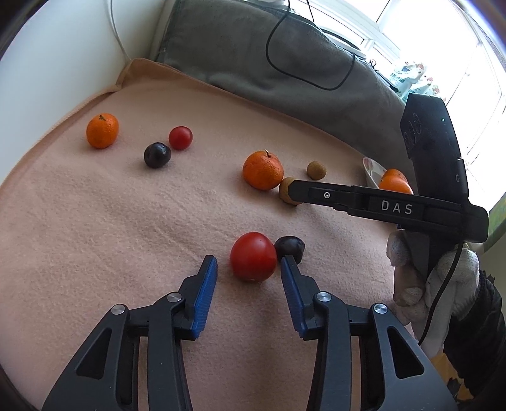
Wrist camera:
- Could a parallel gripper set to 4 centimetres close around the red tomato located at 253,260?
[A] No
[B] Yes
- B
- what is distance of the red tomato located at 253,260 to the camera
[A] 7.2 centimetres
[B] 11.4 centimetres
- B
